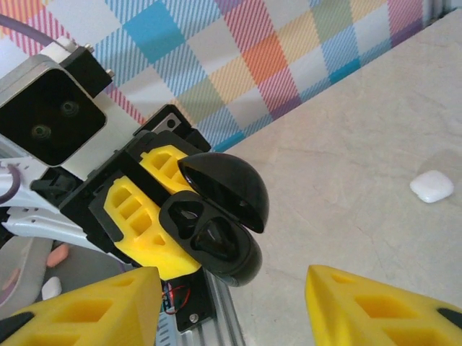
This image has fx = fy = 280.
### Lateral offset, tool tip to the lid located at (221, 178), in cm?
0.4 centimetres to the left

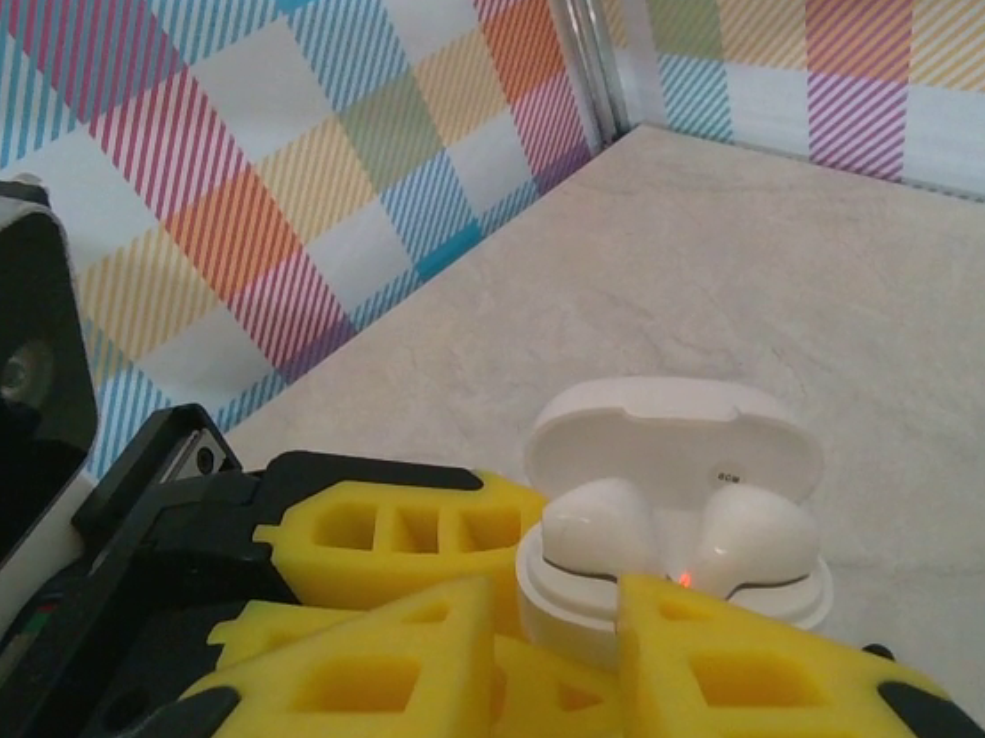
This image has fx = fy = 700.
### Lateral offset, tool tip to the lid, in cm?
1.9 centimetres to the right

